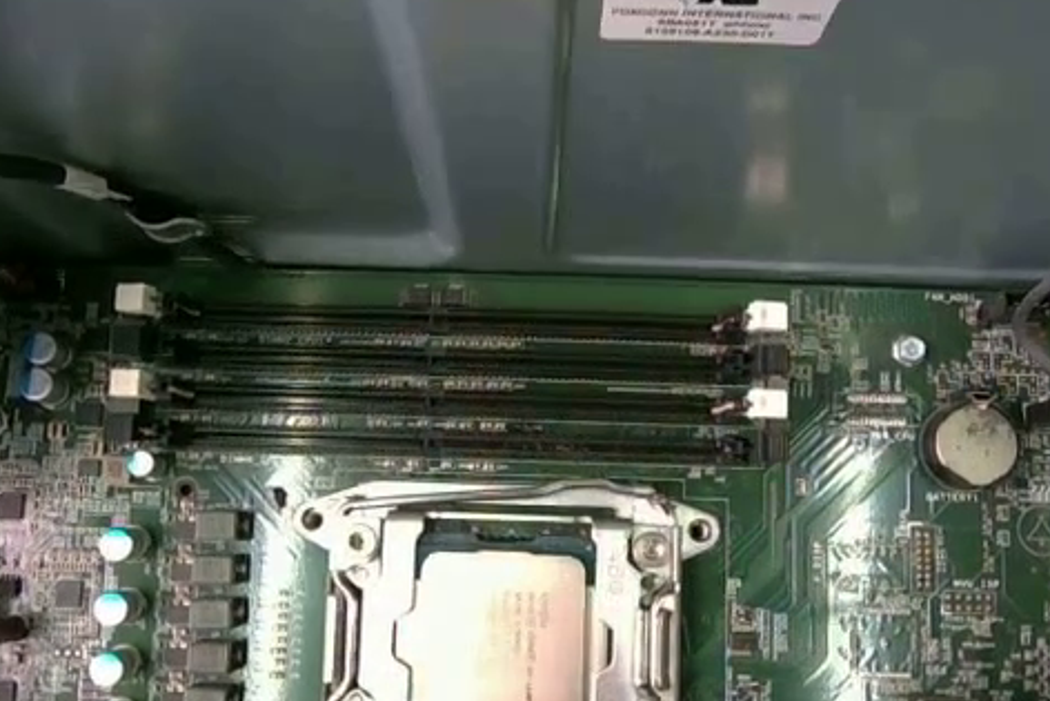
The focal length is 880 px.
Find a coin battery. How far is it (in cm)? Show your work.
Pixel: (975, 437)
Endpoints: (922, 440), (1019, 440)
Size in the image = 1019 - 922 = 97 px
Physical size ≈ 2.3 cm
Depth = focal length × physical size / size in the image = 880 × 2.3 / 97 = 20.9 cm
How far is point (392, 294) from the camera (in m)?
0.220
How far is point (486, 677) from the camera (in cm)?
20.3
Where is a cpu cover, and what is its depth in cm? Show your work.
Pixel: (359, 630)
Endpoints: (327, 641), (679, 647)
Size in the image = √((679 - 327)² + (647 - 641)²) = 352 px
Physical size ≈ 8.3 cm
Depth = focal length × physical size / size in the image = 880 × 8.3 / 352 = 20.8 cm
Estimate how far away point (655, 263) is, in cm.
21.5
